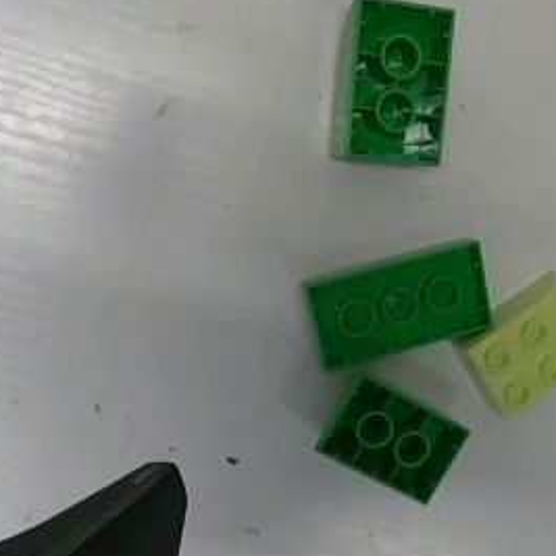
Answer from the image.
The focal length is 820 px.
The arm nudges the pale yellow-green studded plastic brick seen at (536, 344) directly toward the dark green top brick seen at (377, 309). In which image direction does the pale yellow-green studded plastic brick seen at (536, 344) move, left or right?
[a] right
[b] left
[b] left
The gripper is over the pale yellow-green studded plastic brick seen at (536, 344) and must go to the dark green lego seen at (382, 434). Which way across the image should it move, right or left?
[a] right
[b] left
[b] left
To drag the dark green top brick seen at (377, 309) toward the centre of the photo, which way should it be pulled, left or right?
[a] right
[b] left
[b] left
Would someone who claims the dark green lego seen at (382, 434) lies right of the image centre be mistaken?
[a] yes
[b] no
[b] no
